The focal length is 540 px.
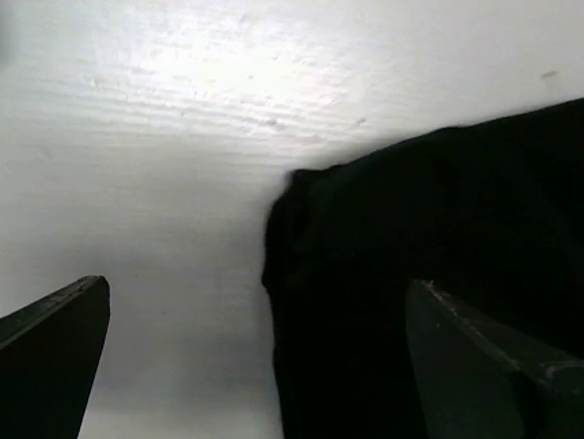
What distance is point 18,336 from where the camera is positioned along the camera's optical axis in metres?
0.097

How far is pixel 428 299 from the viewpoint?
0.420 feet

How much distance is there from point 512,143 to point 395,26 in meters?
0.073

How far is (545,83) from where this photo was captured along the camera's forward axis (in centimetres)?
24.3

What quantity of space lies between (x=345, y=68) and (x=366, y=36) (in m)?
0.016

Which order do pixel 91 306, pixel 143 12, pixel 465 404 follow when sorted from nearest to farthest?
pixel 465 404
pixel 91 306
pixel 143 12

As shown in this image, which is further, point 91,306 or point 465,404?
point 91,306

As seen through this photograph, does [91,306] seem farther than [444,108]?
No

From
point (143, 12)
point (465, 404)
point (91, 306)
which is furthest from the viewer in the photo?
point (143, 12)

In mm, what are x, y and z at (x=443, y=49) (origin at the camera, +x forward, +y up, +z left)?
(232, 73, -65)

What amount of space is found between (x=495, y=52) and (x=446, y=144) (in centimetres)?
4.6

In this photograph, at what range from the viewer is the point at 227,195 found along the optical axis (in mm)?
226

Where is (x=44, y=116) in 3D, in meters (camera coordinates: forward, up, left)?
(0.208, 0.041, 0.098)

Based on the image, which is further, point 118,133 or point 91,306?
point 118,133

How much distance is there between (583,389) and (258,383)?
18.5cm

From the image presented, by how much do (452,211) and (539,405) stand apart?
0.552 feet

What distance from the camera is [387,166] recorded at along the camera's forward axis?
230 millimetres

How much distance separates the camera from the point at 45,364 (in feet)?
0.355

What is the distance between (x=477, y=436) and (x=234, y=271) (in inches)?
5.83

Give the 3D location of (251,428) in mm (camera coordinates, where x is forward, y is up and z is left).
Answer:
(245, -97, 19)

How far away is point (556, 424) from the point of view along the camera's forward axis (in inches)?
2.75

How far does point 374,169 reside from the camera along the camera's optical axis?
0.752ft

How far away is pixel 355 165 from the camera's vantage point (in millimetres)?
230
